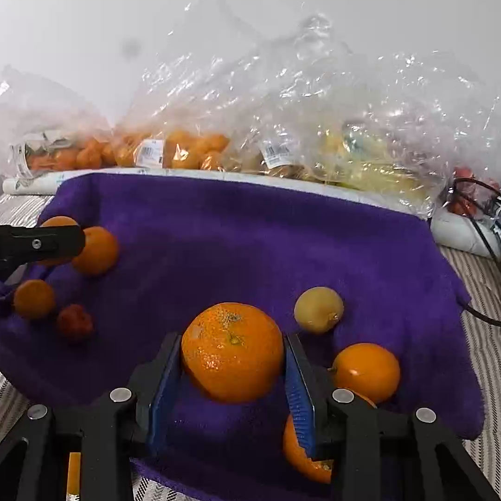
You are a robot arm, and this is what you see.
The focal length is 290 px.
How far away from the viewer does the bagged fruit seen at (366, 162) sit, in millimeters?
218 millimeters, roughly.

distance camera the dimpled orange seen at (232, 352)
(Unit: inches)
3.9 inches or so.

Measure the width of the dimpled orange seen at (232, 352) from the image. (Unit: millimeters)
I'd say 40 millimeters.

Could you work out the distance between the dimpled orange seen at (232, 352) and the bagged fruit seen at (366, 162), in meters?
They're about 0.208 meters apart.

